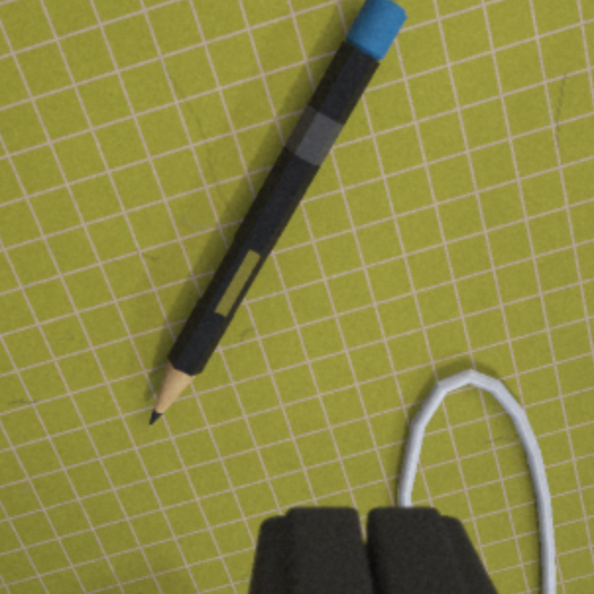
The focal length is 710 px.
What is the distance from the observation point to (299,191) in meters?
0.169

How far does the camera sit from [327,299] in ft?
0.617

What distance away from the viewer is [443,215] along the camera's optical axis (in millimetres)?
181

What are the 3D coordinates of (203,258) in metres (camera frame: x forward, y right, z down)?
(0.182, -0.024, -0.010)

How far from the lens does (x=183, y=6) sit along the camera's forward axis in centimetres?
16.0

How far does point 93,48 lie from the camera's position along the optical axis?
162 mm

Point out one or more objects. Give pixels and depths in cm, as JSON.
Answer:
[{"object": "pencil", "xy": [282, 193], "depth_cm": 16.7}]

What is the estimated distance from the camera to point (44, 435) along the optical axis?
0.651 feet

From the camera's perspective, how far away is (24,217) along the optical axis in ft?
0.578

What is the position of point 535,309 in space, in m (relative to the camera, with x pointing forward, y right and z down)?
(0.192, 0.065, 0.003)

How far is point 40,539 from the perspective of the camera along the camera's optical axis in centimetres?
21.1

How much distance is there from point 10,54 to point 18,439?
10.4cm
